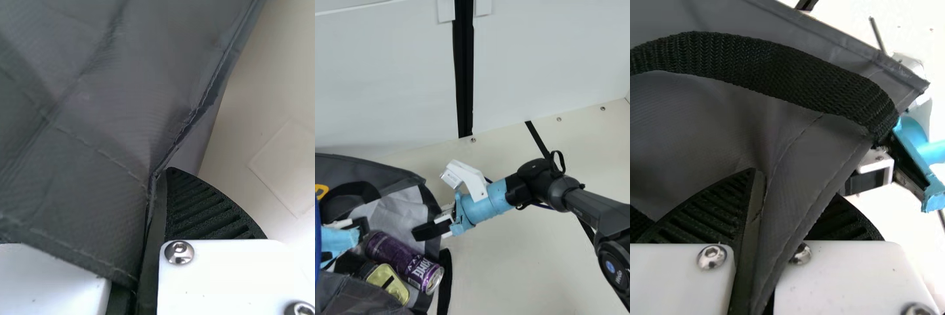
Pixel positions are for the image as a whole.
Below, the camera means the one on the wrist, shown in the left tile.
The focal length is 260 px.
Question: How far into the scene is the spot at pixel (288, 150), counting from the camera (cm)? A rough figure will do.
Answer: About 19 centimetres.

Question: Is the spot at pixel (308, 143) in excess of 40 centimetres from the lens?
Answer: no

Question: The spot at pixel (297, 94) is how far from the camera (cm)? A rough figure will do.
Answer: Roughly 20 centimetres from the viewpoint.

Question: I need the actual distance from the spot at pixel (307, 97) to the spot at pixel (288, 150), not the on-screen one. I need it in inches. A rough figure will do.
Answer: It comes to 2 inches.

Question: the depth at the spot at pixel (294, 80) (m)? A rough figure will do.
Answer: Looks like 0.21 metres.

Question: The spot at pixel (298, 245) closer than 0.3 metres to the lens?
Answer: yes

